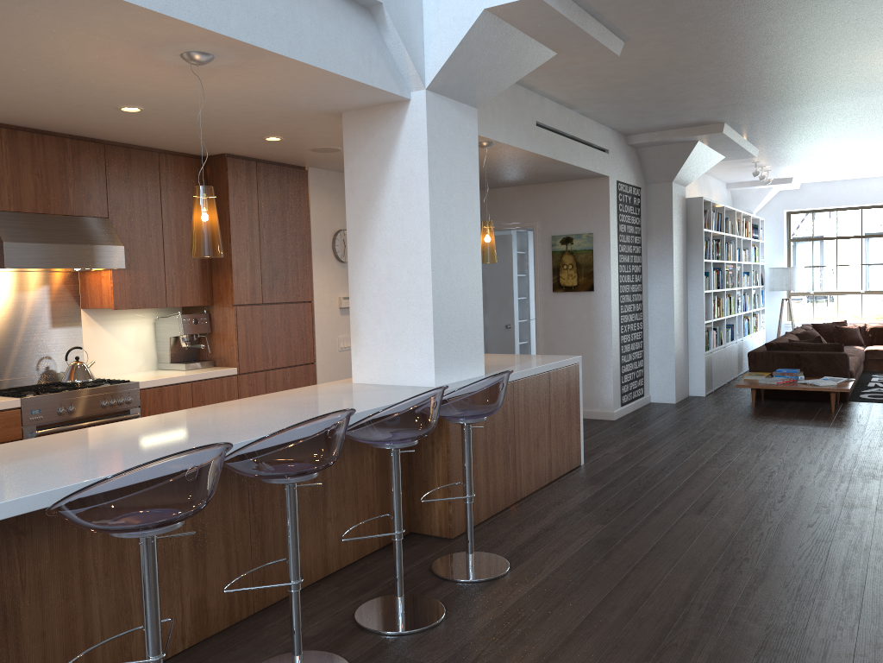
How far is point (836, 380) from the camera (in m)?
8.371
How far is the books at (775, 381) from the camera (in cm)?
839.7
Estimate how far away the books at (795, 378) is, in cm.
870.2
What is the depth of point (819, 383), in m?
8.158
